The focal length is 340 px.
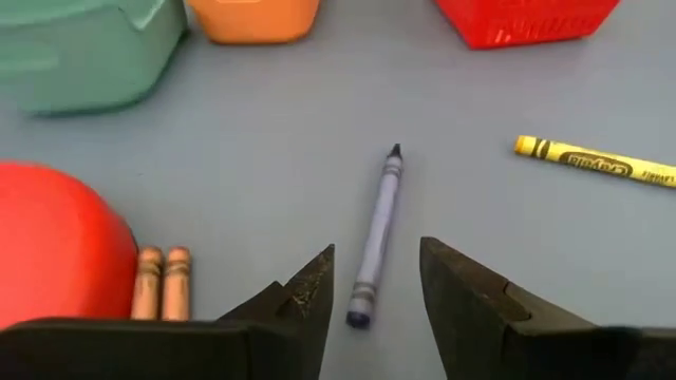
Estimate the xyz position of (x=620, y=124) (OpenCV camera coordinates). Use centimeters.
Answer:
(14.7, -3.7, 17.8)

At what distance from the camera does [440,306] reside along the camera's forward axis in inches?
3.42

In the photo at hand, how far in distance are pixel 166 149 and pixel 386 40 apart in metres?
0.171

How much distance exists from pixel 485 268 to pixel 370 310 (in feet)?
0.157

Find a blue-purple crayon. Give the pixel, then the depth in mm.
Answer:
(377, 227), 136 mm

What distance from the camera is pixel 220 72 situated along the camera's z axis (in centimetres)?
23.8

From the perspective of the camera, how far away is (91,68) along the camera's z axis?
0.188 m

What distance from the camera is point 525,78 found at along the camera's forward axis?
212 millimetres

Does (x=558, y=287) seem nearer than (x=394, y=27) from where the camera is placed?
Yes

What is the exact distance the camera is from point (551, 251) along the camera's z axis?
13.1 cm

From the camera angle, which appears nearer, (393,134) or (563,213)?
(563,213)

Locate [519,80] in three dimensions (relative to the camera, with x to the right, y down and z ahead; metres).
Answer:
(0.110, -0.070, 0.210)

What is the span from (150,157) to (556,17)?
268mm

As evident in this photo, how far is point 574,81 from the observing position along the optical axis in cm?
20.6

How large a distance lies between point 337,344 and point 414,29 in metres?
0.241

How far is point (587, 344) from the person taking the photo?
4.1 cm

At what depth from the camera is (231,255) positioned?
138 millimetres

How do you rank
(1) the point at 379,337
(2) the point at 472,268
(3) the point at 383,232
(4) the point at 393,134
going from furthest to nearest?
(4) the point at 393,134, (3) the point at 383,232, (1) the point at 379,337, (2) the point at 472,268
